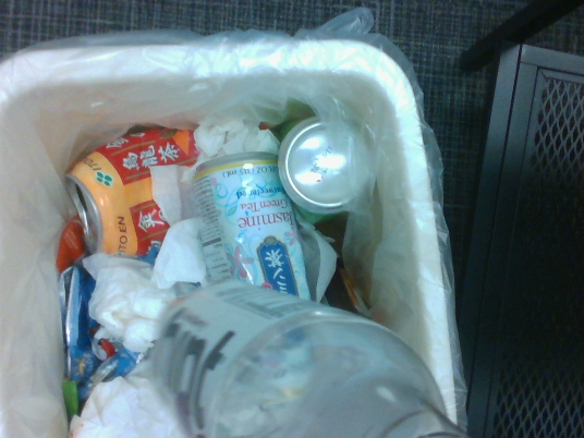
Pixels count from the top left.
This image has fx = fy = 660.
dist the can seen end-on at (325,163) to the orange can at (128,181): 128 mm
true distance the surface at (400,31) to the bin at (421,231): 462 mm
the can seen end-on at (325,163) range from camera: 380 mm
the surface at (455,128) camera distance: 754 mm
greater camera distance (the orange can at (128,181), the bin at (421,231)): the orange can
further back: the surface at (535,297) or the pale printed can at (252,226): the surface at (535,297)
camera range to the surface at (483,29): 755 mm
